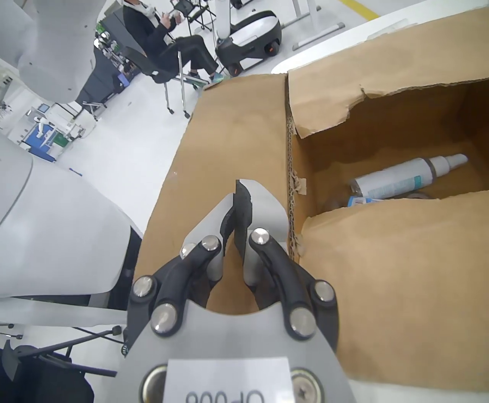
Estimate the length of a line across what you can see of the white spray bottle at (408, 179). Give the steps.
Real size ≈ 3.9 cm
Edges: (402, 162), (412, 191)
Size in the image = √((412 − 402)² + (191 − 162)²) = 31 px
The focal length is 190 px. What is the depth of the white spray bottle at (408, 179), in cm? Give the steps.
Depth = focal length × real size / size in the image = 190 × 3.9 / 31 = 23.9 cm
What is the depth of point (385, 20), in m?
0.436
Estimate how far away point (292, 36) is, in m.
1.874
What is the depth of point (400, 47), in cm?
16.0
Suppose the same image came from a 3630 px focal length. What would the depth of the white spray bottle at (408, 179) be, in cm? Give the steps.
Depth = focal length × real size / size in the image = 3630 × 3.9 / 31 = 456.7 cm
